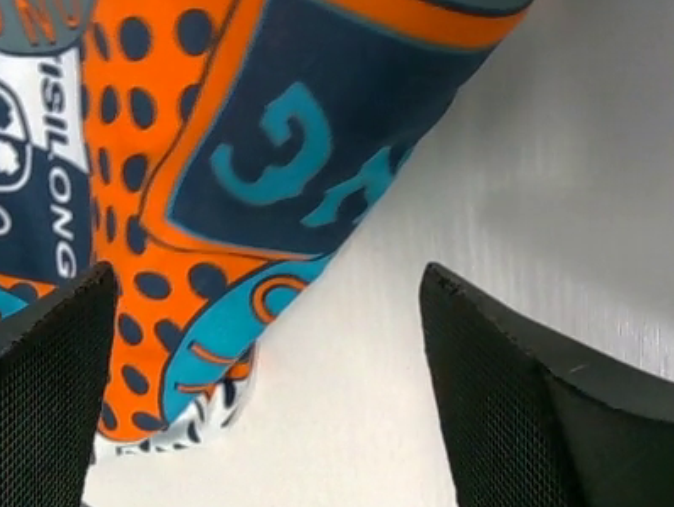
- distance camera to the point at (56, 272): 25.7 cm
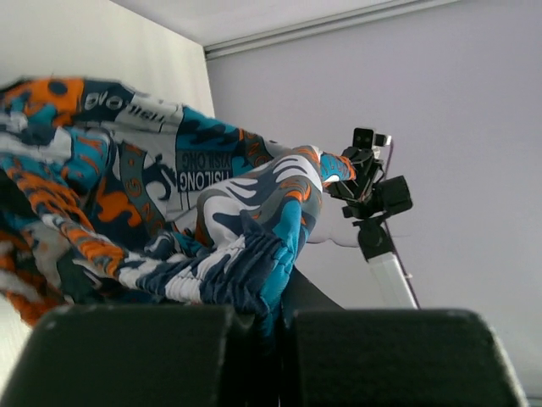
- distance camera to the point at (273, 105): 91.0 cm
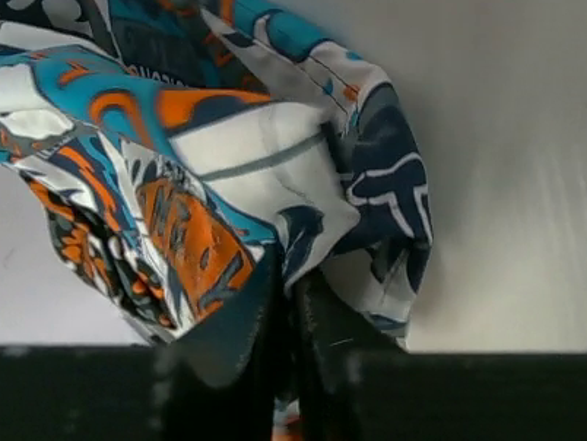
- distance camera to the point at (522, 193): 17.5 cm
